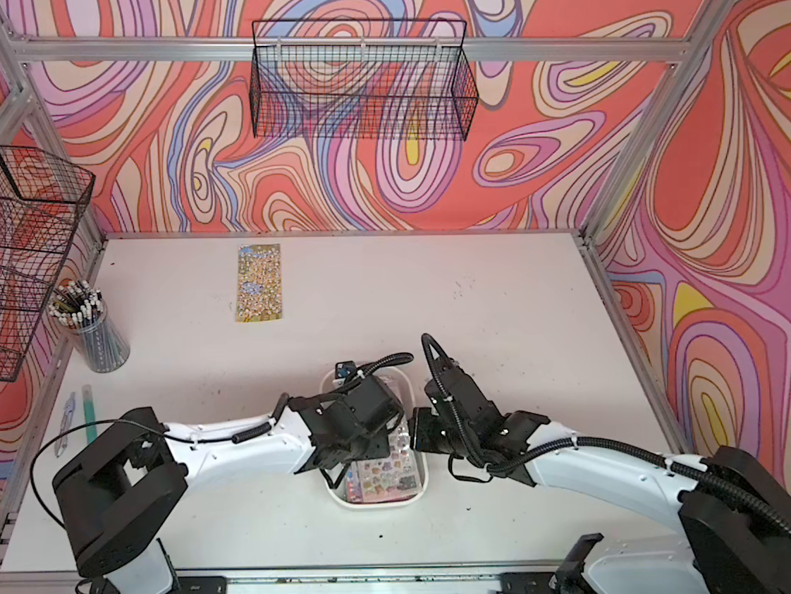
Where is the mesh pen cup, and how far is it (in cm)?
(109, 351), 96.6 cm
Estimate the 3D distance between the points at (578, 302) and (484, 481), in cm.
55.7
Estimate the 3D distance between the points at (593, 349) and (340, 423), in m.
0.638
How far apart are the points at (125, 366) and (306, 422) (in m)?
0.539
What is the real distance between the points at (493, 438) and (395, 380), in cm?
30.1
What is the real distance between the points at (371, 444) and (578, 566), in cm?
29.9
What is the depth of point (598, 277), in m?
1.202
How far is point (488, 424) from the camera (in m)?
0.678
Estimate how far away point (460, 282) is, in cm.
113.6
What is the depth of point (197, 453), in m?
0.478
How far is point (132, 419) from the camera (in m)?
0.473
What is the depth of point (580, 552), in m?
0.672
